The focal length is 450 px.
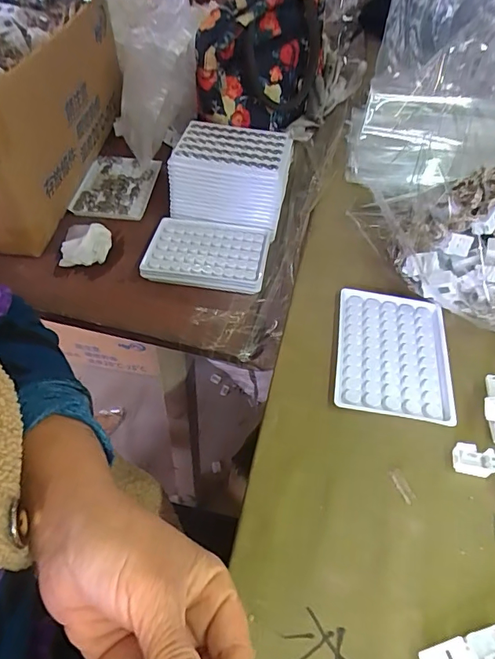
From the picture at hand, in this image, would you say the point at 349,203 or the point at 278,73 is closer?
the point at 349,203

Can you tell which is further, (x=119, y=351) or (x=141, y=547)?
(x=119, y=351)

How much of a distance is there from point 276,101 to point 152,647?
2.040 ft

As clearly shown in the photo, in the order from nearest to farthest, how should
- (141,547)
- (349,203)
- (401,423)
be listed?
(141,547), (401,423), (349,203)

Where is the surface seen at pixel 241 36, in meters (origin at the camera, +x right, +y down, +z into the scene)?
(-0.007, -0.359, 0.554)

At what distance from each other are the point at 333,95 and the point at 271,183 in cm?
27.9

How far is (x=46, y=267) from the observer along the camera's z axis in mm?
496

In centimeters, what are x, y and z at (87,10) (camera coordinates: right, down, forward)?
(-20.1, -40.0, 56.9)

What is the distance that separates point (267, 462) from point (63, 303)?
0.907 feet

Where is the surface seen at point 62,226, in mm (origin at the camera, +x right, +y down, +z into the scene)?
(-218, -122, 535)

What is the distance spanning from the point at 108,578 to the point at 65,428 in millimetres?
105

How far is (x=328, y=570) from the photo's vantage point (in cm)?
28.2

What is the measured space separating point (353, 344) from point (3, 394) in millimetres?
269

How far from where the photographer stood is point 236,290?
1.559ft

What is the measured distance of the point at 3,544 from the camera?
0.224 meters

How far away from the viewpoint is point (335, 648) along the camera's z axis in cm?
26.0

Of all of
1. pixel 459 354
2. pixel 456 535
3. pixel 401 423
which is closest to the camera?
pixel 456 535

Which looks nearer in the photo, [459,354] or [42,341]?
[42,341]

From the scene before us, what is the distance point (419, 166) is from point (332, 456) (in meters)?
0.452

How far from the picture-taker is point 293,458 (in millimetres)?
325

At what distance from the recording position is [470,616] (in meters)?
0.272

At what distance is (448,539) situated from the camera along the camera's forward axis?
0.979 ft

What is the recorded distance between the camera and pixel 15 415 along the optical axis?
0.845 ft
